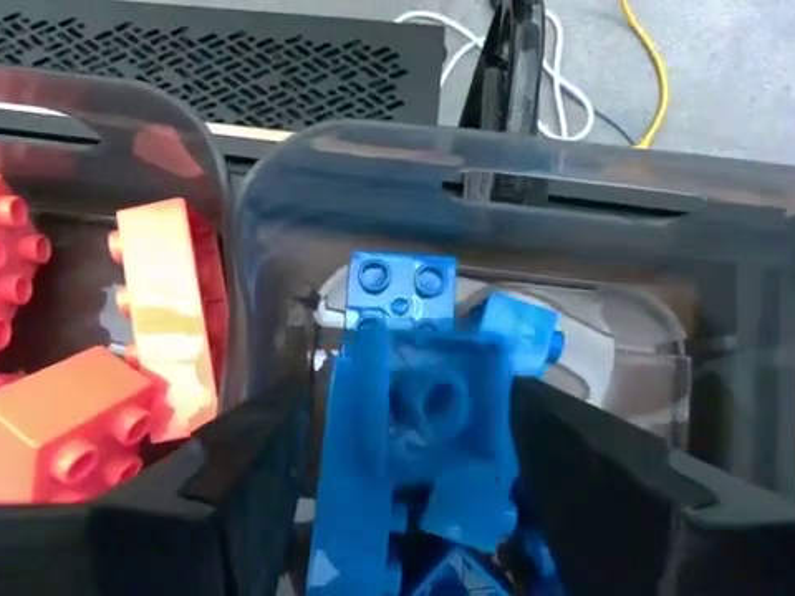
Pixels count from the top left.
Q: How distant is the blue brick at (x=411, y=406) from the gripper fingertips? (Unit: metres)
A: 0.018 metres.
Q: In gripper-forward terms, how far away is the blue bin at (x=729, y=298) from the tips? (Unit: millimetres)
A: 51 millimetres.
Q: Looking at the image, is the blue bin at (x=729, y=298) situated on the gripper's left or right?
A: Right.
